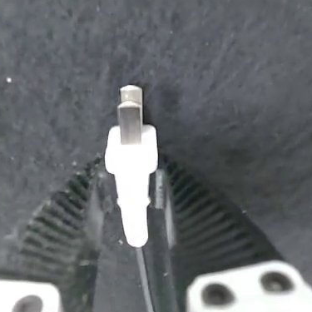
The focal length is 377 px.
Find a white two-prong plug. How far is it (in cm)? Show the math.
Position in the image: (132, 136)
Endpoints: (106, 165), (156, 165)
Size in pixels = 156 − 106 = 50 px
True size ≈ 1.6 cm
Distance = focal length × true size ÷ size in pixels = 377 × 1.6 ÷ 50 = 12.1 cm
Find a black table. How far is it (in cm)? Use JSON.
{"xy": [295, 43], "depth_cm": 10.7}
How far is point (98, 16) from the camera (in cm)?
10.6
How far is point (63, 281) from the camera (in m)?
0.079
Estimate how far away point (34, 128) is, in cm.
12.1
